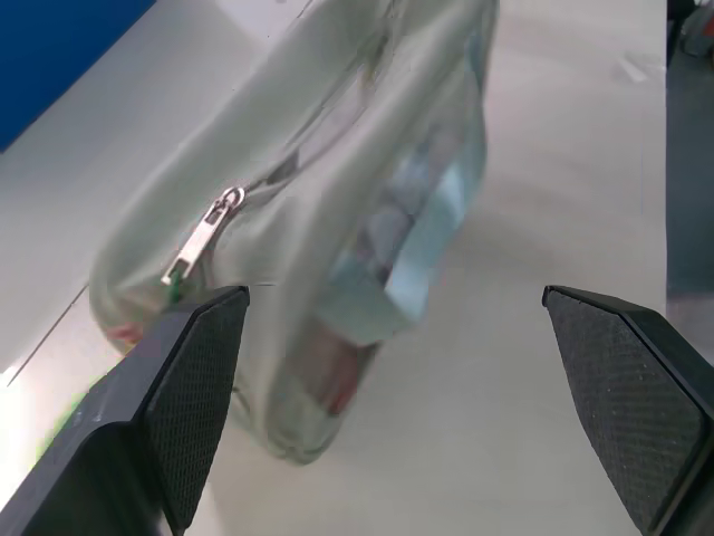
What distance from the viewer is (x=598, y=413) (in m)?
0.08

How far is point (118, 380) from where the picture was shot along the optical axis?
61mm

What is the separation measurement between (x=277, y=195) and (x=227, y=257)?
0.081 ft

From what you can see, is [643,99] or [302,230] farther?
[643,99]

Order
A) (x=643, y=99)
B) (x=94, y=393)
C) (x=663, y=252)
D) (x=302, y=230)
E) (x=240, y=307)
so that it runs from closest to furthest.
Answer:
(x=94, y=393) → (x=240, y=307) → (x=302, y=230) → (x=663, y=252) → (x=643, y=99)

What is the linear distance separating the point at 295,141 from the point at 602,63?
0.30 metres

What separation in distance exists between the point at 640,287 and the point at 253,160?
0.721 ft

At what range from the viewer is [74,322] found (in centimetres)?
28.0

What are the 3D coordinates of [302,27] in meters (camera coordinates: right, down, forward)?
(-0.023, -0.100, 0.181)

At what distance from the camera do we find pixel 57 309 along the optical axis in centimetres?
28.5

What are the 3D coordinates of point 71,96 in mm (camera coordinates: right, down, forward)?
(-256, -156, 389)

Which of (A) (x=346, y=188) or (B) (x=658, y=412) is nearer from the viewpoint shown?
(B) (x=658, y=412)

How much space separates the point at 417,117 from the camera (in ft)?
0.47

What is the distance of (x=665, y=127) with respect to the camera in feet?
0.99

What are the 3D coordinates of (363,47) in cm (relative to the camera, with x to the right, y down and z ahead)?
(0.2, -9.1, 17.9)

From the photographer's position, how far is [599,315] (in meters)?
0.08

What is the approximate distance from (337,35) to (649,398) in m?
0.17

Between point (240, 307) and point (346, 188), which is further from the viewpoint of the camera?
point (346, 188)

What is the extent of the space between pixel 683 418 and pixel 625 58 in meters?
0.37

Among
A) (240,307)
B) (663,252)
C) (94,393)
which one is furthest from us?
(663,252)

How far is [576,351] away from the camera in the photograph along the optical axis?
3.57 inches

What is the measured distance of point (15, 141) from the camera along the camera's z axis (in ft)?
1.19
